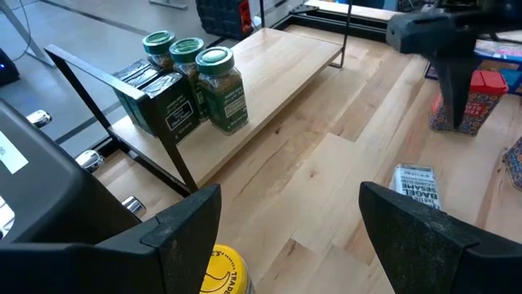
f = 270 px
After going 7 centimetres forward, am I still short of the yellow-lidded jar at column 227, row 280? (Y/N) N.
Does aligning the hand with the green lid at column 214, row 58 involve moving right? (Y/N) N.
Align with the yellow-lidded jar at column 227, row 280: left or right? left
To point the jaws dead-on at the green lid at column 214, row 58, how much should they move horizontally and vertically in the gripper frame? To line the gripper up with the green lid at column 214, row 58 in its own frame, it should move 67 millimetres to the left and 50 millimetres up.
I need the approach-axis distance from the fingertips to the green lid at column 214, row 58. 228 millimetres along the approach axis.
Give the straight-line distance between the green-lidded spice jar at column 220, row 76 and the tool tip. It's 238 millimetres.
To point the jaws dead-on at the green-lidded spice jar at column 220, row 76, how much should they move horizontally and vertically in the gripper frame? Move the gripper 61 millimetres to the left and 29 millimetres up.
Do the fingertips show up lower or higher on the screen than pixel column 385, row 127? The fingertips are lower in the photo.
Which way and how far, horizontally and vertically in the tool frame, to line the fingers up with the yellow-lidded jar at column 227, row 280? In the gripper's own frame, pointing the fingers straight at the yellow-lidded jar at column 227, row 280 calls for a shift of 35 millimetres to the left and 93 millimetres down.
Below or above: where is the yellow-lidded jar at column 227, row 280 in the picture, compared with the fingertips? In the picture, the yellow-lidded jar at column 227, row 280 is below the fingertips.
